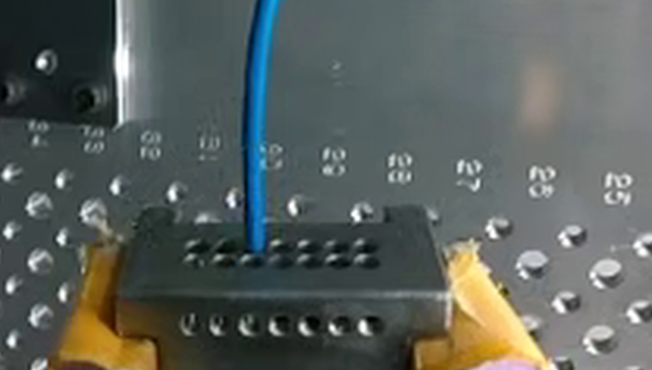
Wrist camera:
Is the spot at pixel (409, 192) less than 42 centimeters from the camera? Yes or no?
yes
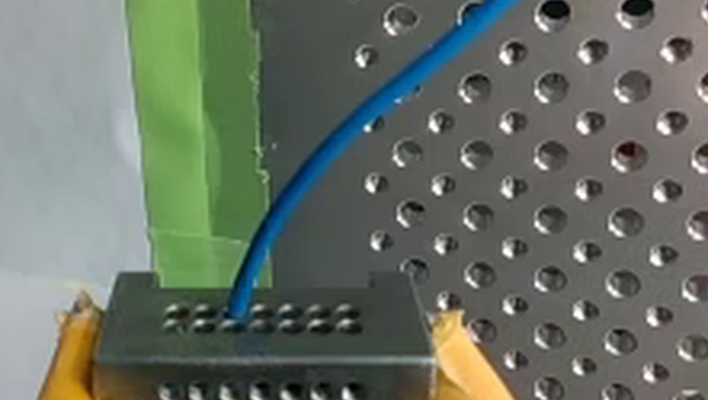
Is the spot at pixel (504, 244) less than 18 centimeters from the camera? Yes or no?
no
